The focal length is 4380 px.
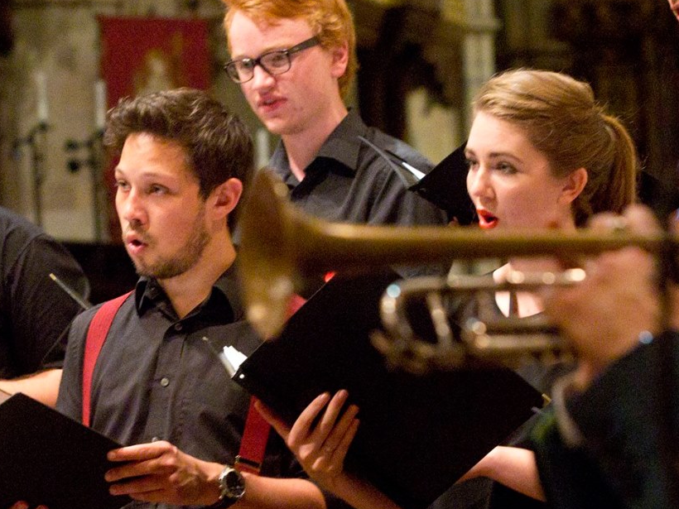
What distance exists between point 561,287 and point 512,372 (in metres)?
2.54

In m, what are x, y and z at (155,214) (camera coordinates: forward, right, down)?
(7.42, -0.31, -0.07)

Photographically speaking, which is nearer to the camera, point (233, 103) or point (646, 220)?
point (646, 220)

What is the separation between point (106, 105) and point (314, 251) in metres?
17.4

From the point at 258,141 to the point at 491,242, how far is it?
49.1ft

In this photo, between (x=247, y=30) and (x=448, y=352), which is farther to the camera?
(x=247, y=30)

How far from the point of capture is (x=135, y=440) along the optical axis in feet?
24.4

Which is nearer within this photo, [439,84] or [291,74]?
[291,74]

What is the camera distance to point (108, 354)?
7.58 metres

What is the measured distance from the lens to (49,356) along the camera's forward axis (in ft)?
27.2

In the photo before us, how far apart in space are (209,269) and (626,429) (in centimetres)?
412

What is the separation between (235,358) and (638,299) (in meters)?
3.42

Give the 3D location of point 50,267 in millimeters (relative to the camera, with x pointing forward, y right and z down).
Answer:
(8384, -554, 25)

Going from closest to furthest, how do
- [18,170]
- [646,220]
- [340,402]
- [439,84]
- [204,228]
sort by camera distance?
[646,220]
[340,402]
[204,228]
[18,170]
[439,84]

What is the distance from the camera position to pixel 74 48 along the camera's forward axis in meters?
22.3

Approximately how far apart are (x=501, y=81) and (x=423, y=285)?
11.5ft

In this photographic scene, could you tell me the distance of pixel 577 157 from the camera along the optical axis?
7159mm

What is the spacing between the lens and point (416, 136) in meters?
28.8

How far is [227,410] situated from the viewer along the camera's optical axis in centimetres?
737

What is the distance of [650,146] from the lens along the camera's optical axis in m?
16.7

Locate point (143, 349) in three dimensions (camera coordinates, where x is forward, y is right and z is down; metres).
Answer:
(7.49, -0.33, 0.16)

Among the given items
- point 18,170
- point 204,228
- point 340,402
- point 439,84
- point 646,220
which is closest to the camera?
point 646,220

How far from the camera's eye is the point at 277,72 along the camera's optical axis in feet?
27.3
